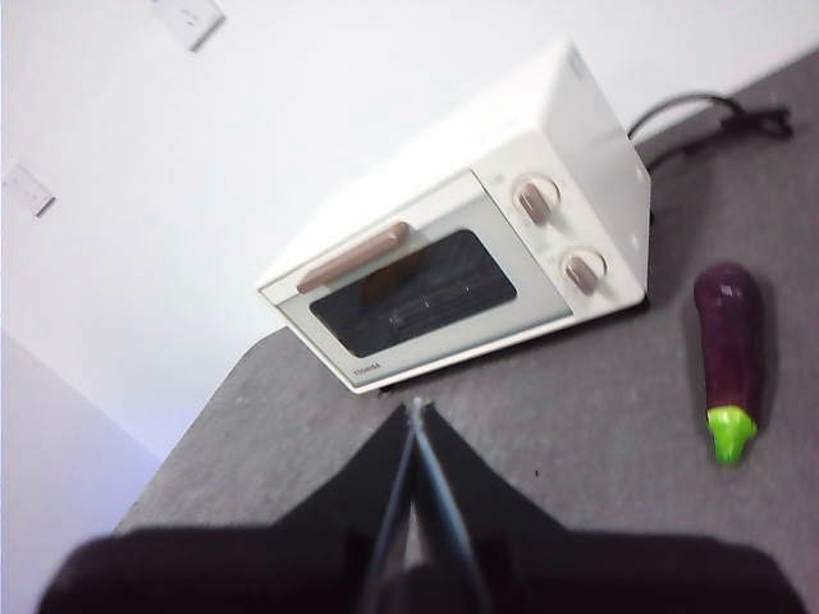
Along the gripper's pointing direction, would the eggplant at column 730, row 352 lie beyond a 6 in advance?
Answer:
yes
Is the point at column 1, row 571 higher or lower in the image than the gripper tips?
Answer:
In the image, the point at column 1, row 571 appears lower than the gripper tips.
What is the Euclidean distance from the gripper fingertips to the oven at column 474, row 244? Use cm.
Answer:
About 37.4 cm from the oven at column 474, row 244.
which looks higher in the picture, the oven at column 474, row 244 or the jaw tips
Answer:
In the picture, the oven at column 474, row 244 appears higher than the jaw tips.
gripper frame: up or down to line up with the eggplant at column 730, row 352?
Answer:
Go down.
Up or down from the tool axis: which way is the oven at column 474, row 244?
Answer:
It's down in the gripper's frame.
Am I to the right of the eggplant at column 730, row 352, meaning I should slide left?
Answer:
no
